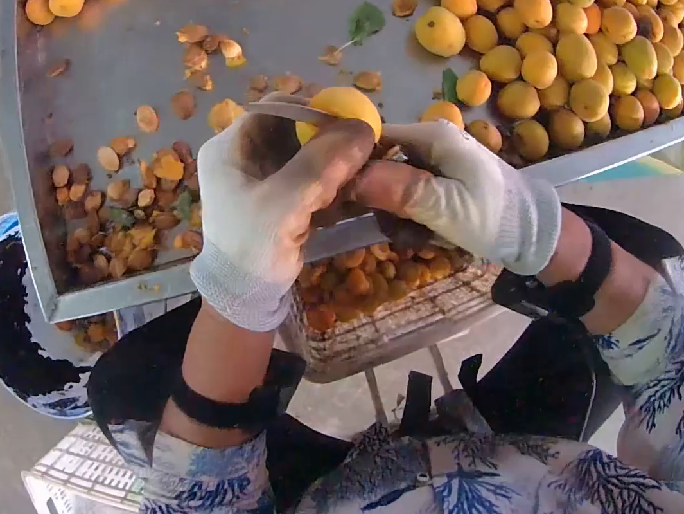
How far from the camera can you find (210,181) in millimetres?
195

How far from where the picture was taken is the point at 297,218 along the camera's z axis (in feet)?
0.59

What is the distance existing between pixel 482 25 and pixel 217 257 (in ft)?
1.10

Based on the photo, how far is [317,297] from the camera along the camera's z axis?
2.314 ft

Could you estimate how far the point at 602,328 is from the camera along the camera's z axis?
0.24 metres

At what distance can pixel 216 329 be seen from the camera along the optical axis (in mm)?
234

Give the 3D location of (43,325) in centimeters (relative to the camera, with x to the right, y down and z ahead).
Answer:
(-54.3, 14.8, 56.9)

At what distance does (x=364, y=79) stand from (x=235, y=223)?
0.21m

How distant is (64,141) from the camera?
1.068 feet

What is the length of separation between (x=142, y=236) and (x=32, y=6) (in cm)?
32.1

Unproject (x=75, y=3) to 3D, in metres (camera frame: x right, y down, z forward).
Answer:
(-0.288, -0.273, 0.289)

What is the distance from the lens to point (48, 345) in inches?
22.03

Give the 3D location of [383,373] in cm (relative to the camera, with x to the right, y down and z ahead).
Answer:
(8.8, 24.0, 78.5)

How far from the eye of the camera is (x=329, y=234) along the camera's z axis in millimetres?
333

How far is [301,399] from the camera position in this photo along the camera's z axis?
88.0cm
